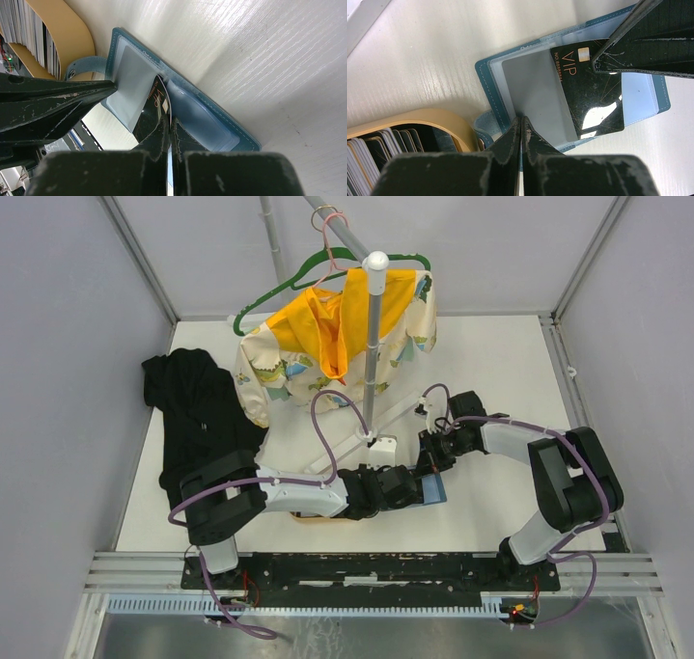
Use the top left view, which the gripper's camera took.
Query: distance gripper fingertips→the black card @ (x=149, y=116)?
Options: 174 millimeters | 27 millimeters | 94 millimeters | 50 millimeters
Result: 27 millimeters
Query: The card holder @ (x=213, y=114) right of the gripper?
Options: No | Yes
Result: Yes
